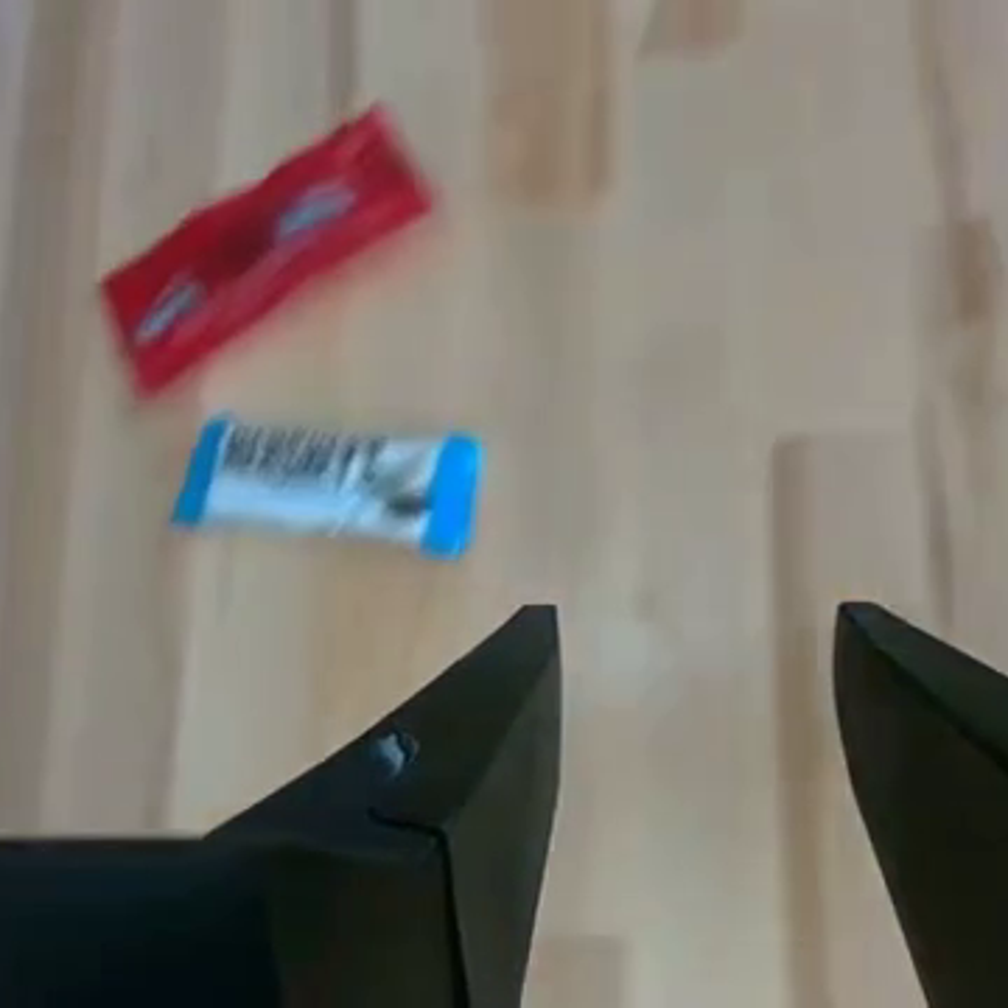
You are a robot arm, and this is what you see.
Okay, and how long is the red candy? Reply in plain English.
Measured end to end, the red candy is approximately 0.110 m.
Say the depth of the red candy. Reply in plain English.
In camera coordinates, the red candy has a depth of 0.288 m.
